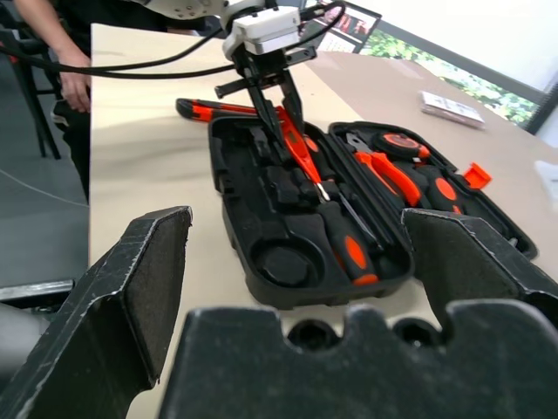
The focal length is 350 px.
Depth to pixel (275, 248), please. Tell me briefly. Depth: 27.4 cm.
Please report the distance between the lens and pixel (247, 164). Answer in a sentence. I'd estimate 35.7 cm.
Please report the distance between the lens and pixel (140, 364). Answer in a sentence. It's about 6.5 cm away.
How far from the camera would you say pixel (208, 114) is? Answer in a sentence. The camera is 42.2 cm from pixel (208, 114).
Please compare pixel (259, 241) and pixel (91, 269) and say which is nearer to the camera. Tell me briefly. pixel (91, 269)
